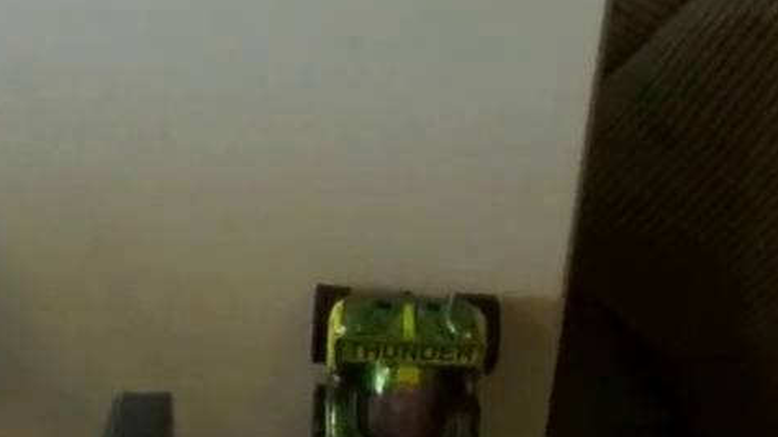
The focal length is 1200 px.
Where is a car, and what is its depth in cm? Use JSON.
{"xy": [403, 344], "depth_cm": 42.8}
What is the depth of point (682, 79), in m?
0.48
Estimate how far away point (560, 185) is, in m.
0.42
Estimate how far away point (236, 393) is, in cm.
46.1
